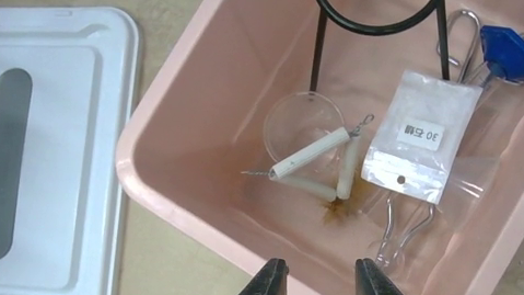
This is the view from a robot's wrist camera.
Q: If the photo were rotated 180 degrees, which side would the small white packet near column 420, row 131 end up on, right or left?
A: left
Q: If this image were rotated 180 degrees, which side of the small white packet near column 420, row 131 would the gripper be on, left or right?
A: right
